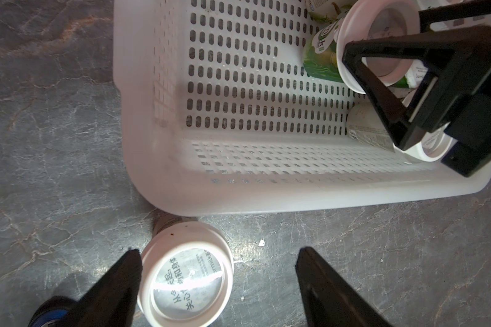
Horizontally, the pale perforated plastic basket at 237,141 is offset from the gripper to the right.
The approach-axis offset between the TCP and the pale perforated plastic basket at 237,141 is 0.14 meters.
